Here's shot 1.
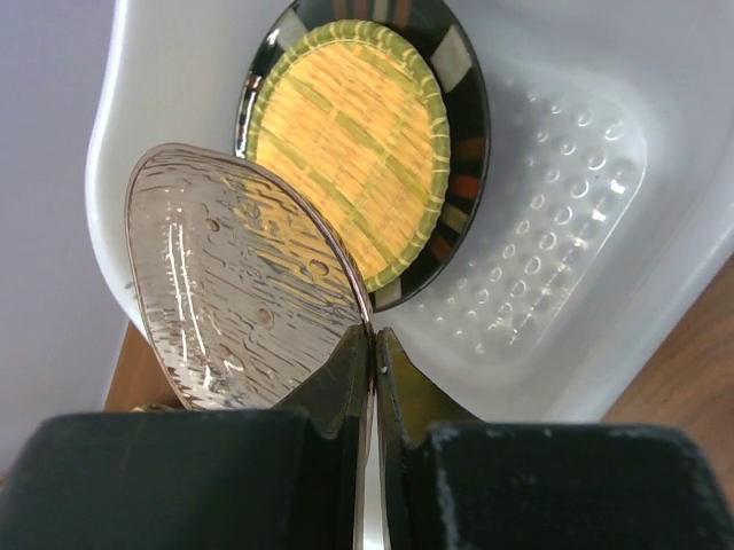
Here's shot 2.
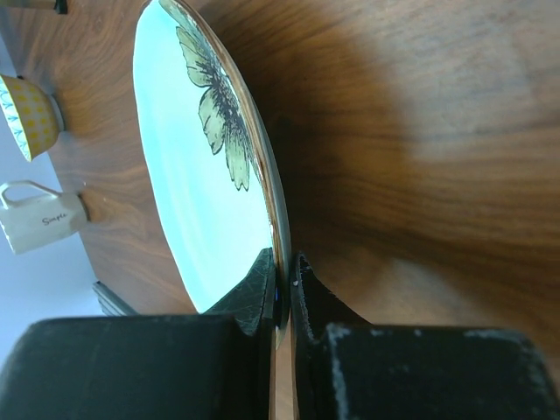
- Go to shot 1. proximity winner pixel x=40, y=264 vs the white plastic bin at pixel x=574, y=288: white plastic bin at pixel x=574, y=288
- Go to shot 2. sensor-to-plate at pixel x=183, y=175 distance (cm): 24
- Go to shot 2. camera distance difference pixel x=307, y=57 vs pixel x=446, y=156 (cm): 3
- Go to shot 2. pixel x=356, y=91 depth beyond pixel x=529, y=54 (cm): 4
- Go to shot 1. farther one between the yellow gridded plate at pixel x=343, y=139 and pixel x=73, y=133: pixel x=73, y=133
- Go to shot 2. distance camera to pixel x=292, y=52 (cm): 15
